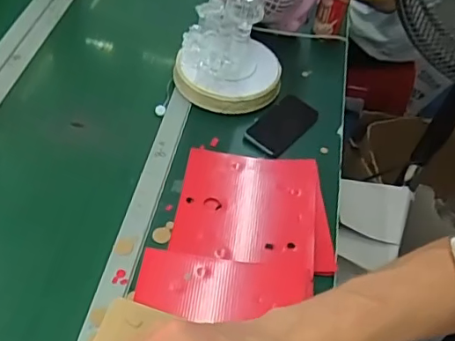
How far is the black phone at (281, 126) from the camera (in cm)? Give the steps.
Opposite edges: (257, 149), (304, 102)
Physical size parallel to the image plane ≈ 12.7 cm
Size in pixels = √((304 - 257)² + (149 - 102)²) = 66 px
Focal length ≈ 520 px
Depth = focal length · physical size / size in pixels = 520 · 12.7 / 66 = 100.1 cm
